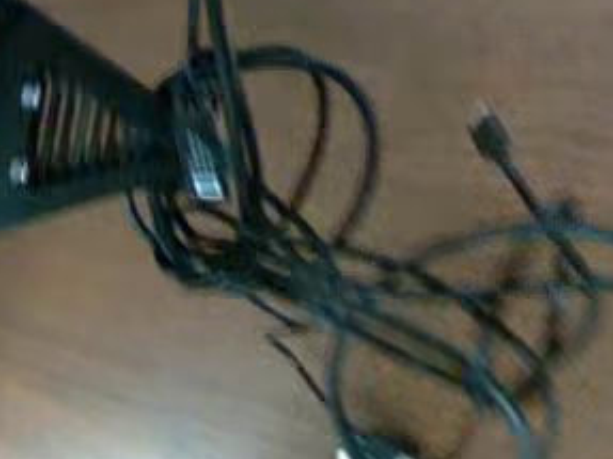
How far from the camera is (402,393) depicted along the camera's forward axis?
1.077ft

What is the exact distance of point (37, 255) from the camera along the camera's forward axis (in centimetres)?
46.3

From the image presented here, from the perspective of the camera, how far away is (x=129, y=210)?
427 mm

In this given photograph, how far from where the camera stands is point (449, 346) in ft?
1.035

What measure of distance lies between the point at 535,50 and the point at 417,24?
0.057 m

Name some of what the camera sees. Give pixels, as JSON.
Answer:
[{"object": "cables", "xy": [483, 378]}]

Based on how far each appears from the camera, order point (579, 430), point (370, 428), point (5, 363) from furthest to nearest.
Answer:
point (5, 363) → point (370, 428) → point (579, 430)

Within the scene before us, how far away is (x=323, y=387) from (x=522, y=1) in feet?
0.649

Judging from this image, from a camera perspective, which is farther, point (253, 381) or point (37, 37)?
point (253, 381)

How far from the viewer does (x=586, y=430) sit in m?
0.292

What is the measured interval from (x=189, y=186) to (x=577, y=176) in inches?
6.83

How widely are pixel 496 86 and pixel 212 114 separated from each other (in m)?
0.166

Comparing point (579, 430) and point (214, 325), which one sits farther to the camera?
point (214, 325)

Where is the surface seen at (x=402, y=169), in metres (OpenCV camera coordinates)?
(0.044, -0.028, 0.345)

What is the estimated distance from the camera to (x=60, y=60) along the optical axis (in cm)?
17.9

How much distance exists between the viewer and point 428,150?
34.1cm

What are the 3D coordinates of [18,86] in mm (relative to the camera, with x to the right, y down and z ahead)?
(-75, -37, 172)

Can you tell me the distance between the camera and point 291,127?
0.378 meters
